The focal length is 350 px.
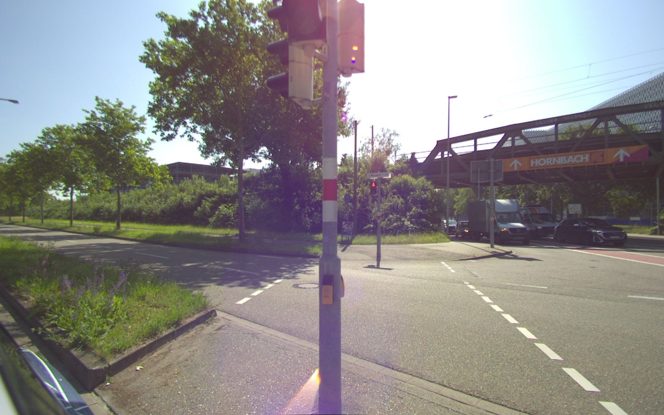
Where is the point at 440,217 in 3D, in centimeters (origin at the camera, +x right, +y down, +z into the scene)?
(896, 81, 2714)

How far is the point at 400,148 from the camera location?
73375mm

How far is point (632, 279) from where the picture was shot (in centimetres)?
994

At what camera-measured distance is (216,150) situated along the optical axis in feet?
96.6

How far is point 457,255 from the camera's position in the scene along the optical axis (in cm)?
1600

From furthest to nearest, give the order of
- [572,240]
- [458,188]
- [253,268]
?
[458,188]
[572,240]
[253,268]

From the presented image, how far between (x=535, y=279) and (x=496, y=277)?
1.01 m

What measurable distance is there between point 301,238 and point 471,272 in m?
18.0

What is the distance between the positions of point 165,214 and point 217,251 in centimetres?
3366

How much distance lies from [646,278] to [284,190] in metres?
25.0

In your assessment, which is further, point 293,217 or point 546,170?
point 293,217

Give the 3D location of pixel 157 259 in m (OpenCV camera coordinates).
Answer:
(-6.98, 2.11, 14.18)

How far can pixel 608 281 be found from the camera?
9370mm

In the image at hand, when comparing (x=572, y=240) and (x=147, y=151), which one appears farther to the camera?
(x=147, y=151)

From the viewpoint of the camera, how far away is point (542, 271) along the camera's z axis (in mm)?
11723

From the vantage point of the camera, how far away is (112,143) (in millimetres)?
28452

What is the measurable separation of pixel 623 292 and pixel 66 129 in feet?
169

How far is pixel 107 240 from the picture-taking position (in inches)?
1017

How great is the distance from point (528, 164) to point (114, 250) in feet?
92.4

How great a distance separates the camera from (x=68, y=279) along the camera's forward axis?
6.36 meters

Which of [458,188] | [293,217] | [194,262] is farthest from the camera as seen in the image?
[458,188]

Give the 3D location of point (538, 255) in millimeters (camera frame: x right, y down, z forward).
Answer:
(11096, 2471, 18041)

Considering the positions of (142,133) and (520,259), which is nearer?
(520,259)
